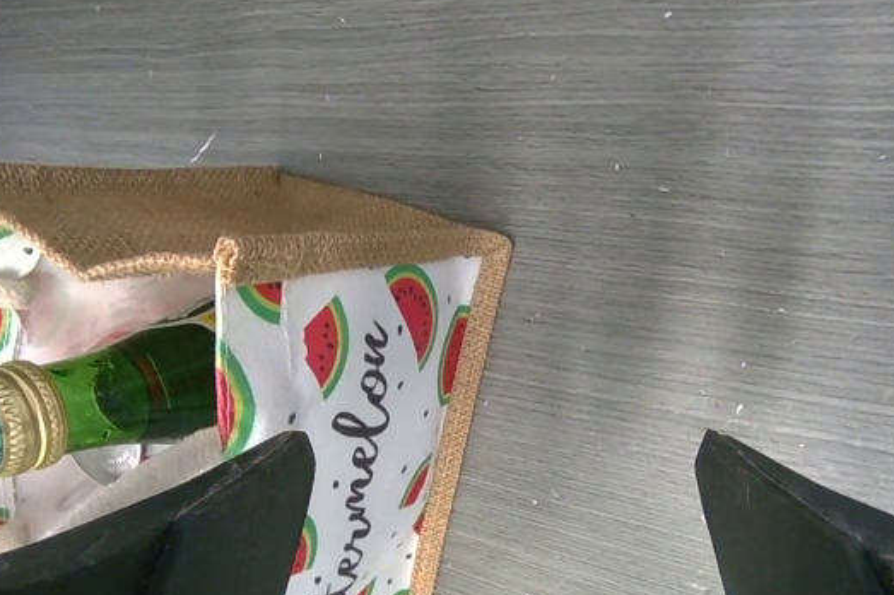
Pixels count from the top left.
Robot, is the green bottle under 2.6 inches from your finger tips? nope
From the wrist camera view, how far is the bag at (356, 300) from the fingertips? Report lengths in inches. 3.8
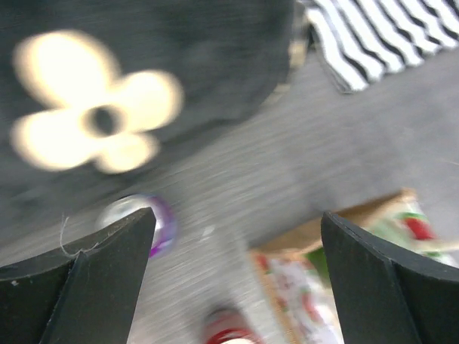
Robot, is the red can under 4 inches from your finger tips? nope
